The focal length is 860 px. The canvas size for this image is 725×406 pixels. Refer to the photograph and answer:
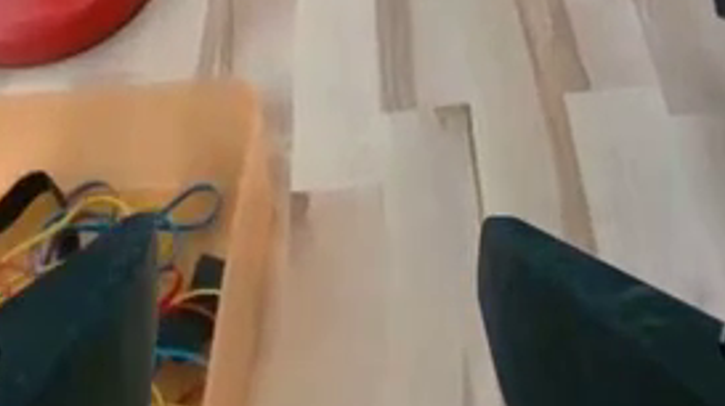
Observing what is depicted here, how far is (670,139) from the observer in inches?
15.83

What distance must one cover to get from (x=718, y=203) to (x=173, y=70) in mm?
276

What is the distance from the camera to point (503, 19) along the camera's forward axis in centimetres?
45.8

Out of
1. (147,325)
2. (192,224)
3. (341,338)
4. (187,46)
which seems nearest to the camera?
(147,325)

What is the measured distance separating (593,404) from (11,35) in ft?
1.521

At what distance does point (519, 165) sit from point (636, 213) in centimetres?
5.3

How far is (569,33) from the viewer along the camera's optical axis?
0.445 metres

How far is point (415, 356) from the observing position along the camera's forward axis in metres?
0.359

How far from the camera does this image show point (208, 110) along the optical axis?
38.1 centimetres

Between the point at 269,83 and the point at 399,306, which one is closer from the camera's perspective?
the point at 399,306

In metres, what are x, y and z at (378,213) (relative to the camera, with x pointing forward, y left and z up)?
(0.400, -0.006, -0.004)

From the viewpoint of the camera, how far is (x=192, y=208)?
409 millimetres

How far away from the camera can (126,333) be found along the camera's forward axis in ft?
0.275

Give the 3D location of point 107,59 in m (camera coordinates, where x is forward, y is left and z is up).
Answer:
(0.483, 0.149, 0.083)

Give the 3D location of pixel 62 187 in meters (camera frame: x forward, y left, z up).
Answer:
(0.426, 0.153, 0.007)

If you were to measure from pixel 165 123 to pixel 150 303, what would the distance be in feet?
1.012

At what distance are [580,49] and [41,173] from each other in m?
0.275

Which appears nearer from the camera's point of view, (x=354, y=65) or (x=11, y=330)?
(x=11, y=330)

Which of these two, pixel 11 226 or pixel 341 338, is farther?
pixel 11 226

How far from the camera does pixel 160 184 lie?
42.0cm

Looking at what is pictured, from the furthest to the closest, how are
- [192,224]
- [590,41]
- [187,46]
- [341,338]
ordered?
[187,46], [590,41], [192,224], [341,338]

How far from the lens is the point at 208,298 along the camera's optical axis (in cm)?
36.8

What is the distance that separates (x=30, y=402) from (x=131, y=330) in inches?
1.00
